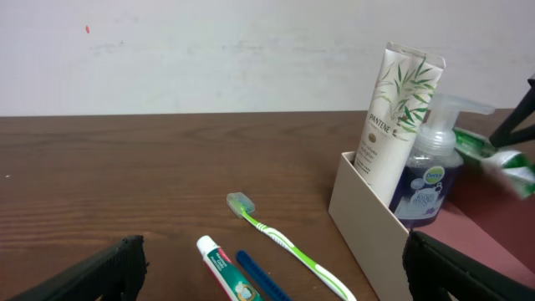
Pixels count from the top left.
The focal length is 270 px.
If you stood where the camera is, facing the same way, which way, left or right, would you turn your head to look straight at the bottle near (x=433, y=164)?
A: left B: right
B: right
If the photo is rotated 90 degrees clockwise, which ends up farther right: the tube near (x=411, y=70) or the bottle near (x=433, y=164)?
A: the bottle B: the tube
B: the tube
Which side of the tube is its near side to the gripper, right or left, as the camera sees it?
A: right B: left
B: left
